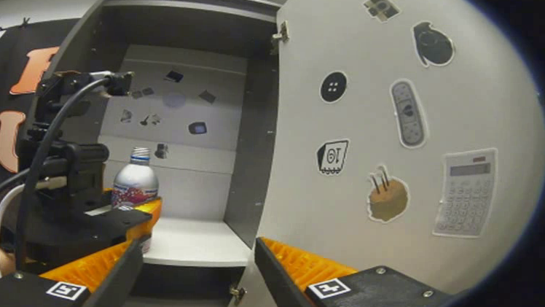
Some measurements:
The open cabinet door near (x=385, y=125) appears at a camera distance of 16.9 centimeters.
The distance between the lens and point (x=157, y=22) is 42.9 centimeters.
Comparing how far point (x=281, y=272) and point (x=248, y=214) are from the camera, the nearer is point (x=281, y=272).
